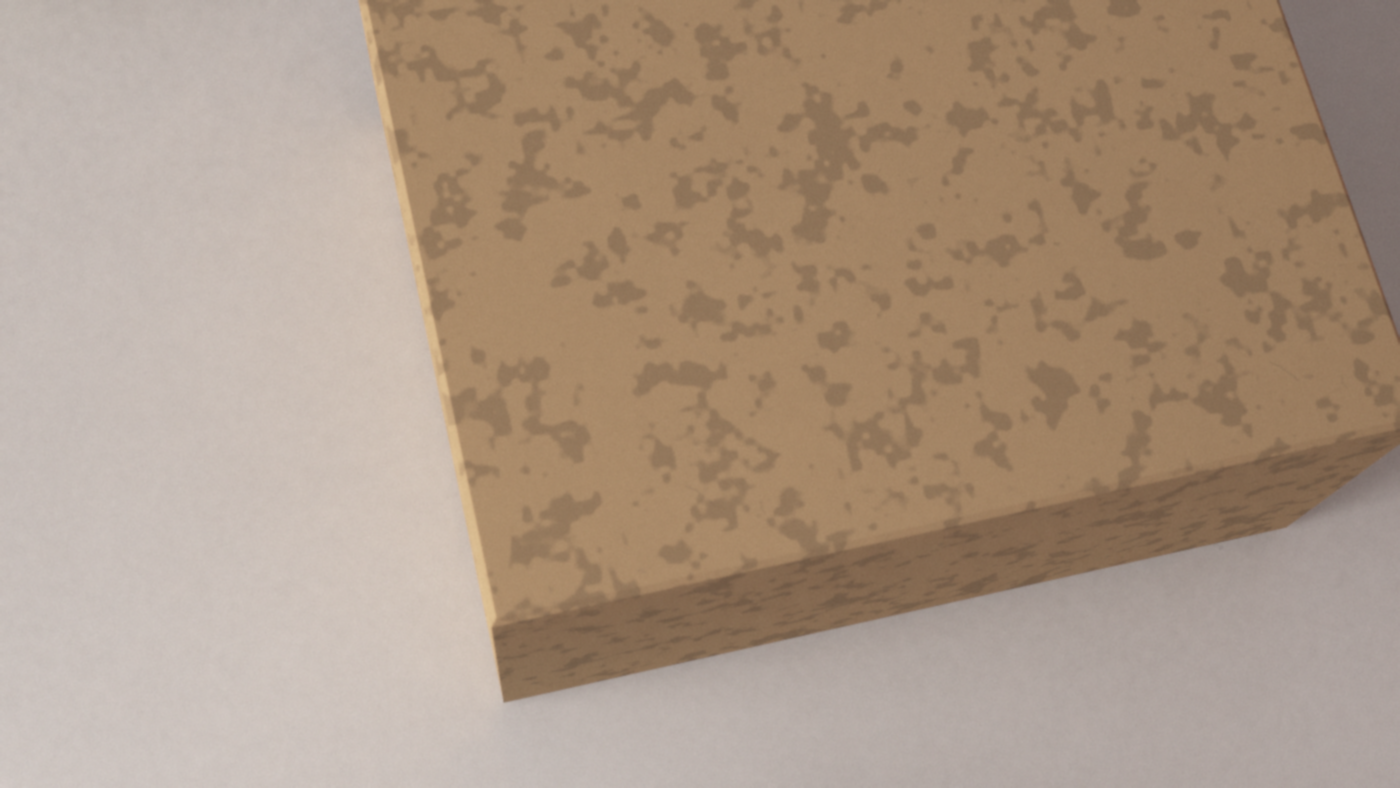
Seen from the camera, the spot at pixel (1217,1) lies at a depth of 26.5cm.
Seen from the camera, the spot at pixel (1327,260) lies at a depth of 25.4cm.
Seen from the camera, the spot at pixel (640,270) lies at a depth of 24.8cm.
